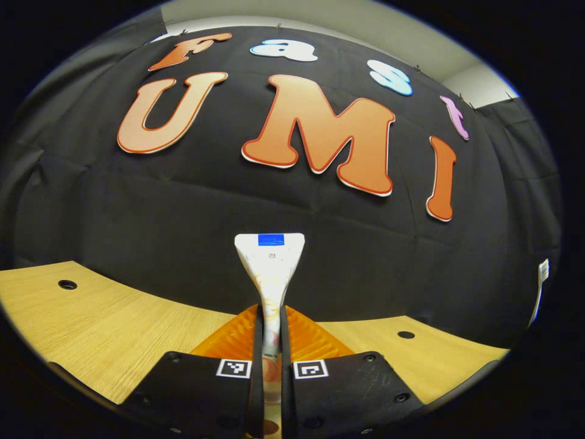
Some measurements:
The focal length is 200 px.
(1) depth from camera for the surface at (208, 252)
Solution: It's 40.5 centimetres away.
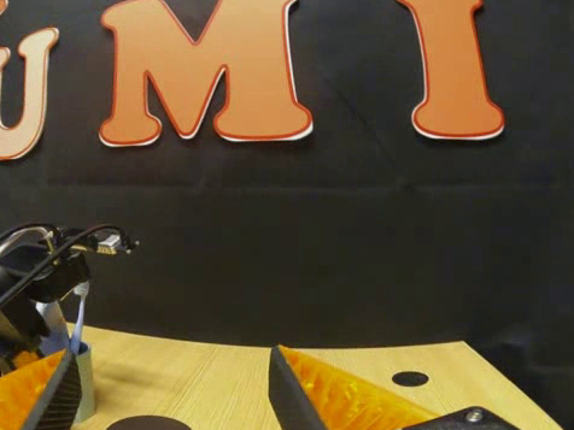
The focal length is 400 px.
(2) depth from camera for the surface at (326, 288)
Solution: It's 60.4 centimetres away.
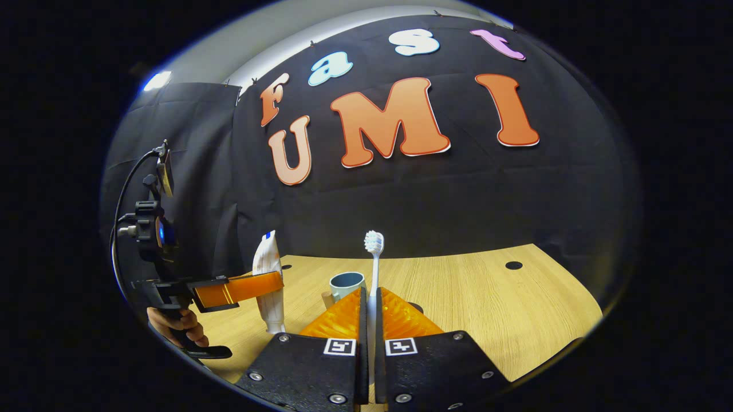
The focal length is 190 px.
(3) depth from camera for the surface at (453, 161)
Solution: It's 47.8 centimetres away.
